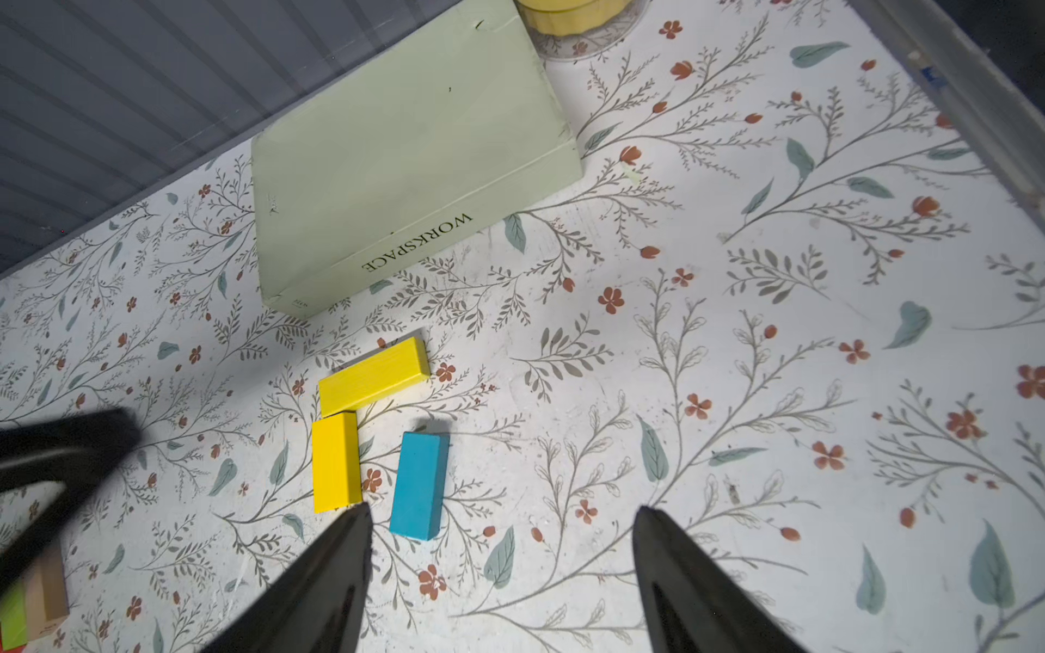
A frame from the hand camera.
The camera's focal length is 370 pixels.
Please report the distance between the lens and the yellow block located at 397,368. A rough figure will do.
approx. 11 in
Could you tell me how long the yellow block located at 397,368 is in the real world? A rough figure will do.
approx. 4 in
